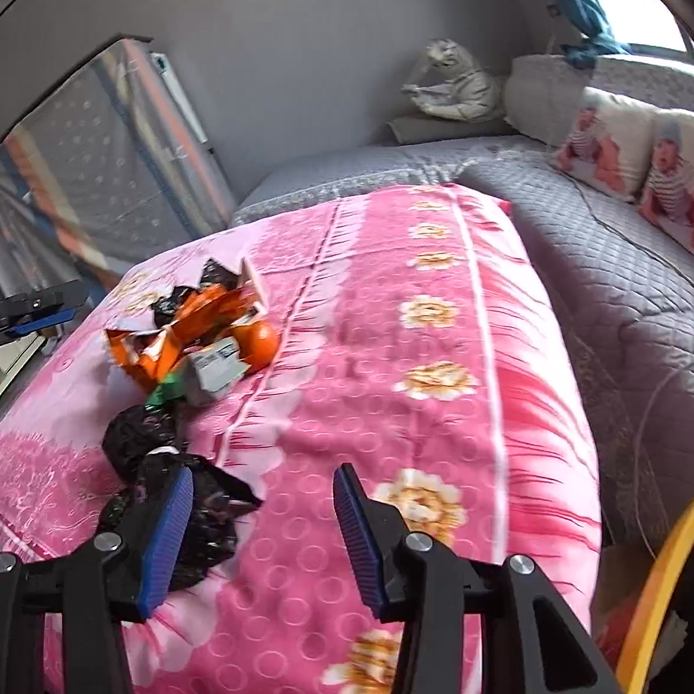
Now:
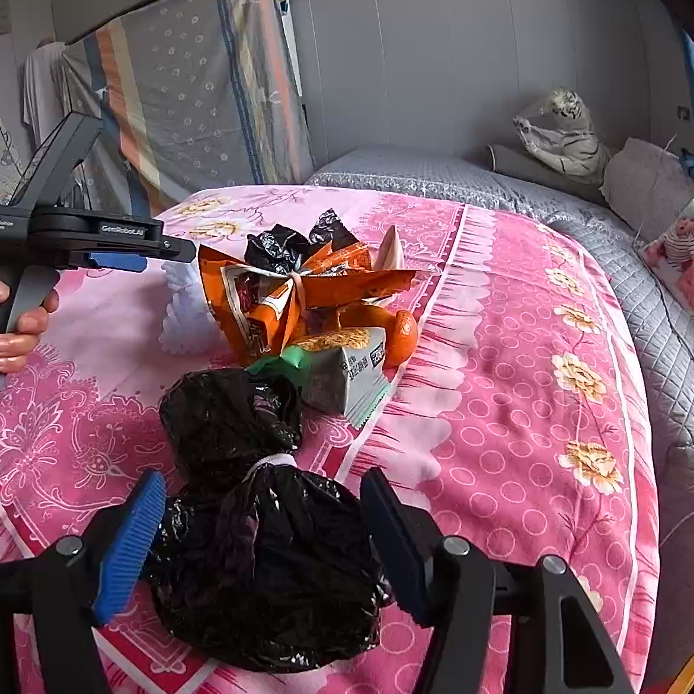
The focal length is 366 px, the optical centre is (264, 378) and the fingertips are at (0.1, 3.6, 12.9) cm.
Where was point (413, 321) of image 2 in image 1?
[273, 324]
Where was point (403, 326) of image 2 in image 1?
[259, 332]
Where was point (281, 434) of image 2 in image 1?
[158, 432]
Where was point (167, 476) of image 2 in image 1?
[118, 486]
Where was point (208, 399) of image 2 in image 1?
[121, 428]
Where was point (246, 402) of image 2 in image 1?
[140, 422]
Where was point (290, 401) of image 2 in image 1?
[172, 413]
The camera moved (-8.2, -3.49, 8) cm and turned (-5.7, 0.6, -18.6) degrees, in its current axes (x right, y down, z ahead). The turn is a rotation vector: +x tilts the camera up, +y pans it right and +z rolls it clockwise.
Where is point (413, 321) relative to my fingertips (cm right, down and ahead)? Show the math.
Same point in image 1: (273, 324)
Lens distortion: too large to triangulate
Depth by eye: about 23.3 cm
Right of the camera: about 10.2 cm
Down from the camera: about -3.9 cm
From the fingertips = (right, down, depth) - fingertips = (10.2, -3.9, 23.3) - (0.1, 3.6, 12.9) = (10.1, -7.5, 10.4) cm
Between the fingers? no
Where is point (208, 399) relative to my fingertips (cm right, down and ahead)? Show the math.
Same point in image 1: (121, 428)
Lens distortion: too large to triangulate
Depth by eye: about 16.8 cm
Right of the camera = (x - centre x) * depth / focal length = (208 - 264) * 16.8 / 366 = -2.6 cm
Down from the camera = (y - centre y) * depth / focal length = (399 - 378) * 16.8 / 366 = 1.0 cm
From the fingertips = (right, down, depth) - fingertips = (-2.6, 1.0, 16.8) - (0.1, 3.6, 12.9) = (-2.7, -2.6, 3.9) cm
Between the fingers? no
